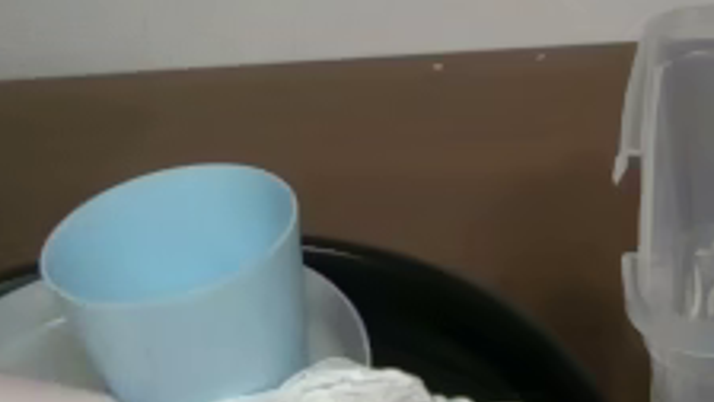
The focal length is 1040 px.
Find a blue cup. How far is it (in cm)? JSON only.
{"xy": [170, 260], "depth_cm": 34.5}
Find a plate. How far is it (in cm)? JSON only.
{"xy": [14, 339], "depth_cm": 40.7}
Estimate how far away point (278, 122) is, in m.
0.59
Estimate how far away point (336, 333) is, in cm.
37.6
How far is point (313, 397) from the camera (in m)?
0.31
